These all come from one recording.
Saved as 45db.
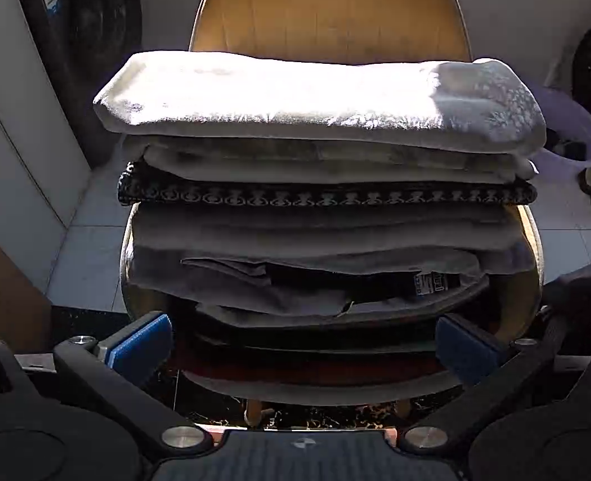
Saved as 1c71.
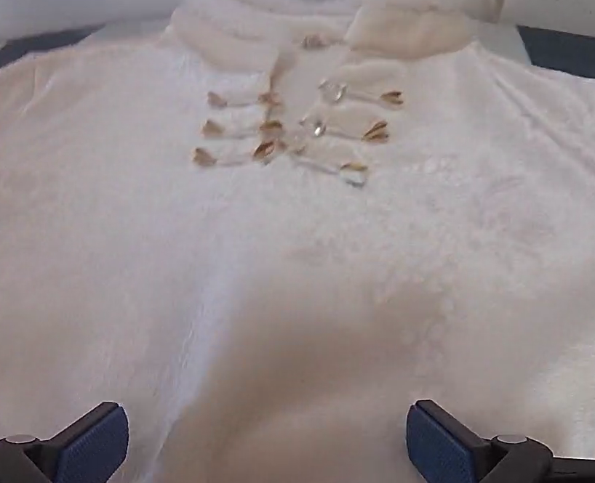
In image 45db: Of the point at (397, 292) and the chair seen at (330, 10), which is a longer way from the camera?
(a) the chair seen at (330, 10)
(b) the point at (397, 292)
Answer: (a)
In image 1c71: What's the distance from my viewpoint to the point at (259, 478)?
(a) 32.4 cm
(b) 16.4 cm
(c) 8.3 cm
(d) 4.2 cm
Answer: (b)
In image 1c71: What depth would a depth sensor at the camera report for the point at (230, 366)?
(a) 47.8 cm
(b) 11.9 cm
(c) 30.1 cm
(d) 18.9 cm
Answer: (d)
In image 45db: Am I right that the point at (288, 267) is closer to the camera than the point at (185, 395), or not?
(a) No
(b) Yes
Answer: (b)
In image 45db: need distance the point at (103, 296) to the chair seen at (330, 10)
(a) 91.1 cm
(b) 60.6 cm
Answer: (a)
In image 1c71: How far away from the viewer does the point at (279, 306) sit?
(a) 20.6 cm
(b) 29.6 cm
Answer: (a)
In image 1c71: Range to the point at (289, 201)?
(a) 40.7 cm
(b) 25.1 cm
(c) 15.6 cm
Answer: (b)
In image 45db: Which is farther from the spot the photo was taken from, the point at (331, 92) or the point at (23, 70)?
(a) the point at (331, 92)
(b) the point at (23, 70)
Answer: (b)
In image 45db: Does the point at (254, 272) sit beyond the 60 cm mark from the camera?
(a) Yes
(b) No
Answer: (b)
